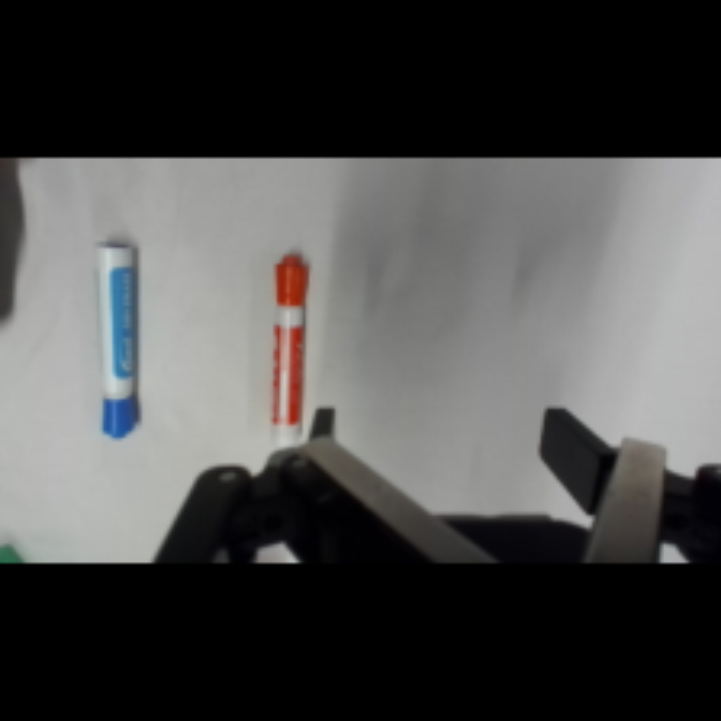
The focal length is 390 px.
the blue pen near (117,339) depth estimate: 22.9 cm
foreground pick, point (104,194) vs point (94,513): point (104,194)
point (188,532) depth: 8.0 cm
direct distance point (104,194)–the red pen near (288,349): 13.3 cm
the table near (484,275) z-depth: 23.9 cm
